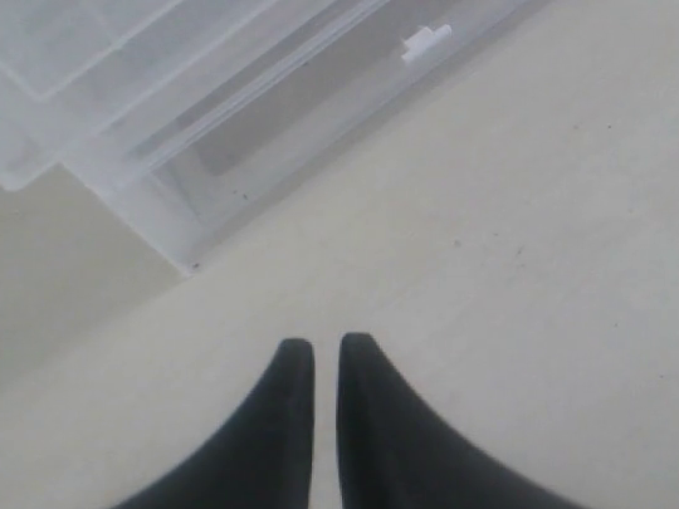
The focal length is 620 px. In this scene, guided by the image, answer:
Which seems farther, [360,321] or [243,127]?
[243,127]

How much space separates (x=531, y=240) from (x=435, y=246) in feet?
0.145

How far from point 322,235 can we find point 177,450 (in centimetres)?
12.9

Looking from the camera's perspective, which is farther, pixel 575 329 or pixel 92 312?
pixel 92 312

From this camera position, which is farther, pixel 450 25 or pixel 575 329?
pixel 450 25

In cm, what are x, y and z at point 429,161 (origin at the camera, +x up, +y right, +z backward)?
(5.0, 4.9, -33.6)

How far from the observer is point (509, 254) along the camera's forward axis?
0.933ft

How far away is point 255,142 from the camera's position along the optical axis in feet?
1.288

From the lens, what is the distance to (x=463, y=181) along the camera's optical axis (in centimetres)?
31.9

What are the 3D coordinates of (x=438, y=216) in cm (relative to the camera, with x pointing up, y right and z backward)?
(1.9, 5.0, -31.2)

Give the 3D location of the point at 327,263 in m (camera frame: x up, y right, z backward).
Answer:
(-0.005, -0.006, -0.323)

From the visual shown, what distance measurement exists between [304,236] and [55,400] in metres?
0.162

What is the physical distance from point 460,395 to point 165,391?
0.149 meters

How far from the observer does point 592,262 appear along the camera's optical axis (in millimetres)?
267

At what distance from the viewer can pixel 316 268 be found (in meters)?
0.323

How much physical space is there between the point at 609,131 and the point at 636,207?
4.8cm

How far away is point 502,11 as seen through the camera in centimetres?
37.1

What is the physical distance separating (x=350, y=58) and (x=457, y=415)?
0.212 metres

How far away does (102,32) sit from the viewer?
0.202 m

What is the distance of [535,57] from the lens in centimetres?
34.7

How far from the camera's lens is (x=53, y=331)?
1.211ft
